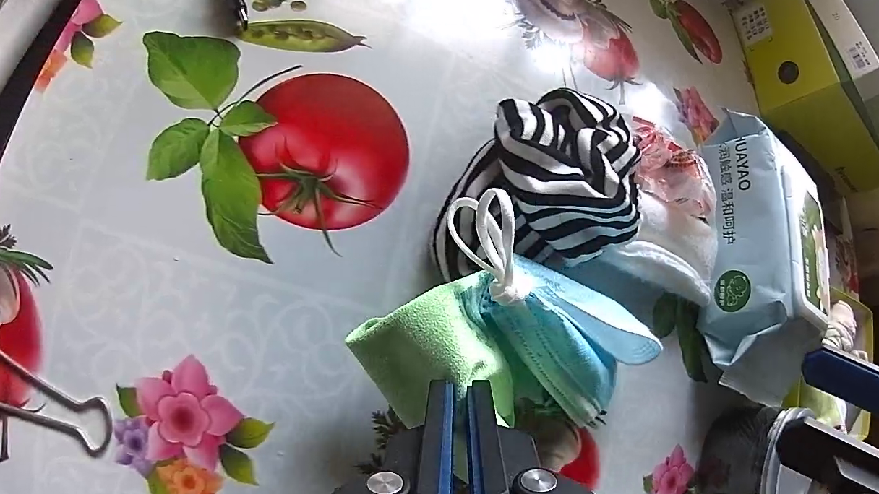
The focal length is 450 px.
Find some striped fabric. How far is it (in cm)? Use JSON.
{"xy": [563, 153], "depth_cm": 15.5}
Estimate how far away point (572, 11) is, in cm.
23.4
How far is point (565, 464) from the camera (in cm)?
18.8
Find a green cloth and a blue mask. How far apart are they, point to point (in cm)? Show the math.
Green cloth: pixel (430, 339), depth: about 11.9 cm
Blue mask: pixel (571, 336), depth: about 13.5 cm
Difference in the image plane: about 4.3 cm
Depth difference = 13.5 - 11.9 = 1.6 cm
Distance = sqrt(difference in the image plane^2 + depth difference^2) = sqrt(4.3^2 + 1.6^2) = 4.6 cm
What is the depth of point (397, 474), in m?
0.083
